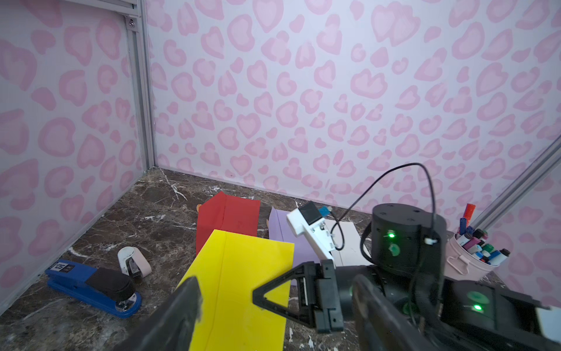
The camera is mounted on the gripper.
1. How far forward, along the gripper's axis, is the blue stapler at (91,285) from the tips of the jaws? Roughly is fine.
13 centimetres
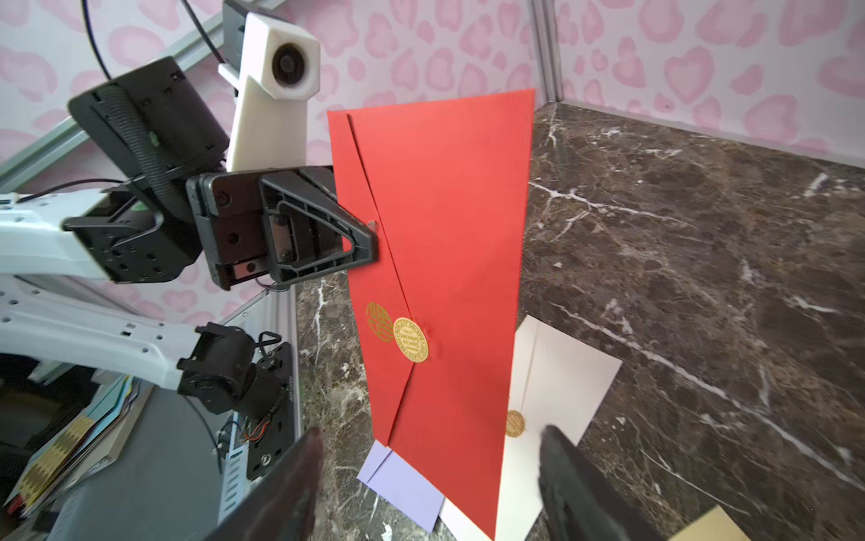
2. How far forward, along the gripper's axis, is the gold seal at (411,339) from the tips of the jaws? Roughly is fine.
7 centimetres
